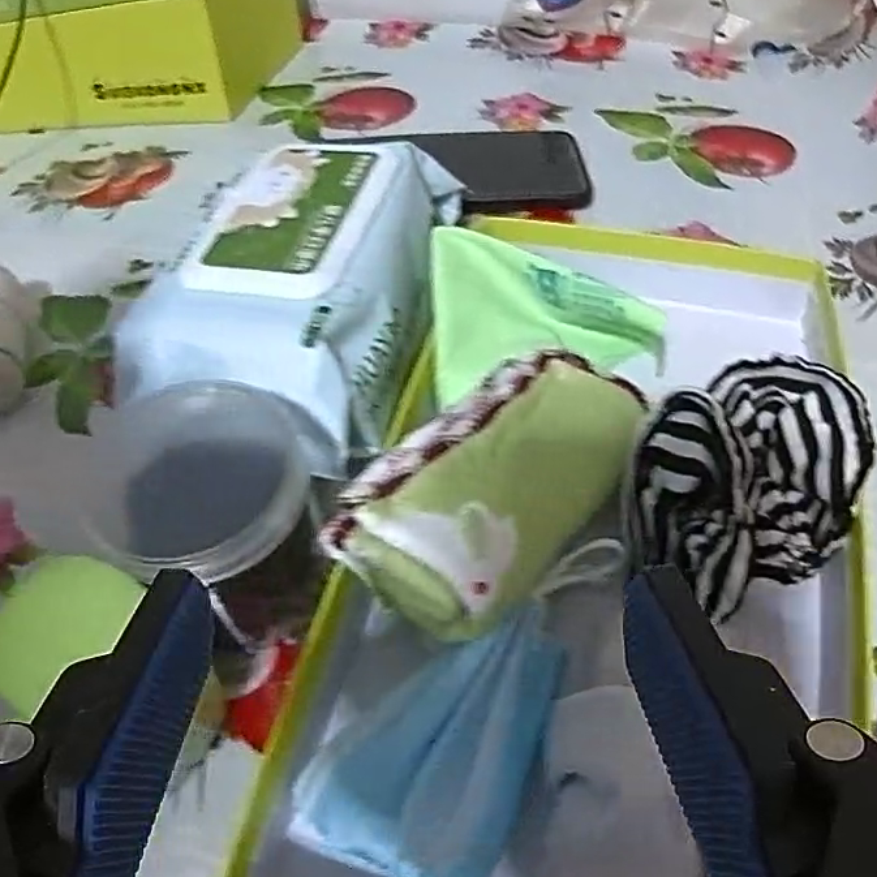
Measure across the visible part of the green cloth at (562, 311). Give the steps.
Real span ≈ 8.2 cm
Opposite edges: (432, 317), (656, 308)
Span in the image = √((656 - 432)² + (317 - 308)²) = 224 px
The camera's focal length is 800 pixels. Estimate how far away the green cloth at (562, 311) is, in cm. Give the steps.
Distance = focal length × real span / span in the image = 800 × 8.2 / 224 = 29.3 cm
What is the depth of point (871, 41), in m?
0.45
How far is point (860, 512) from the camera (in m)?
0.22
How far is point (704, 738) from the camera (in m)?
0.08
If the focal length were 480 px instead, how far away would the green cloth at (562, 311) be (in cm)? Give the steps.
Distance = focal length × real span / span in the image = 480 × 8.2 / 224 = 17.6 cm
